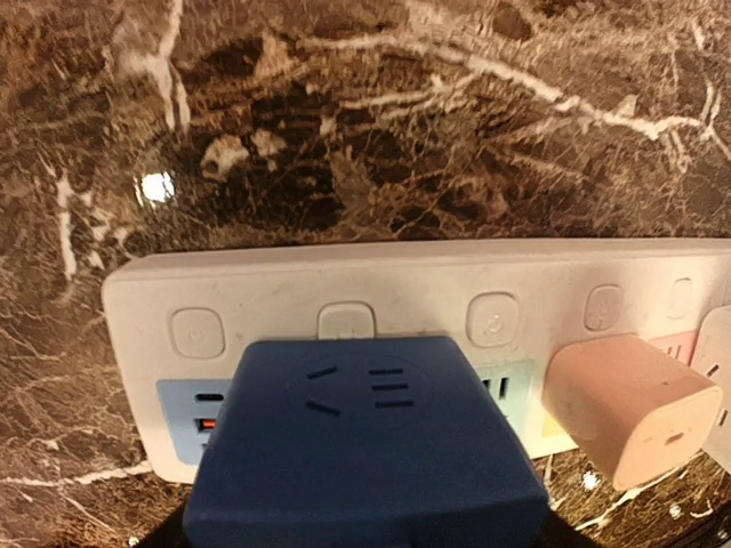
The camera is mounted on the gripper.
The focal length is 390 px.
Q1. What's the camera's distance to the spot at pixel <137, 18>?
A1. roughly 10.3 cm

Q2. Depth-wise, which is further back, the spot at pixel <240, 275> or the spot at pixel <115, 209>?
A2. the spot at pixel <115, 209>

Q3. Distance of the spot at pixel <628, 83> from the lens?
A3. roughly 12.0 cm

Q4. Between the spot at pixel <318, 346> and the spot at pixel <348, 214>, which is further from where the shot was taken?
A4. the spot at pixel <348, 214>

